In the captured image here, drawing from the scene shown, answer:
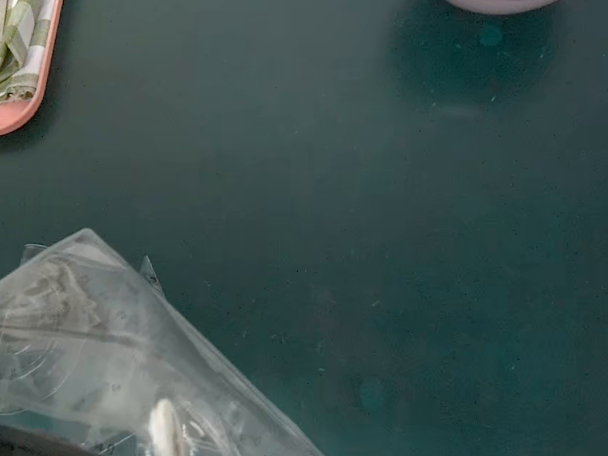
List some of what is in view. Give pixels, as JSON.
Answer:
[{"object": "clear plastic bag", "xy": [136, 341]}]

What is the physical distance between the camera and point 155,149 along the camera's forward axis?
12.46 inches

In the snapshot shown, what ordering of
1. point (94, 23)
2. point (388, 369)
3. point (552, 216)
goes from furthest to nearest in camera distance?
point (94, 23), point (552, 216), point (388, 369)

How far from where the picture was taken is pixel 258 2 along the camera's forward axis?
36.4cm

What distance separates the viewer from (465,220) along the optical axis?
0.299 m

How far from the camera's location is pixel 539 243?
295 mm

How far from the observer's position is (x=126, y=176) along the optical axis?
309 mm

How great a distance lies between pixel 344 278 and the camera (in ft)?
0.936

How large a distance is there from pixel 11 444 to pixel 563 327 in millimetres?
260

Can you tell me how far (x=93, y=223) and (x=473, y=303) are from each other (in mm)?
222

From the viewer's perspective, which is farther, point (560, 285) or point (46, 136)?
point (46, 136)

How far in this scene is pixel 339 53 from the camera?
1.131 ft

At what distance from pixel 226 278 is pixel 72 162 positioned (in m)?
0.139

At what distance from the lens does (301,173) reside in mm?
310

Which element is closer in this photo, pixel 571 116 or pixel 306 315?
pixel 306 315

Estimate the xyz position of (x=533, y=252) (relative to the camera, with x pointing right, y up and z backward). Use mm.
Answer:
(111, -12, -293)

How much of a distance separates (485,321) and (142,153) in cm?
21.9

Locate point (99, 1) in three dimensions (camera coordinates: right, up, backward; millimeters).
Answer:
(-169, 178, -371)
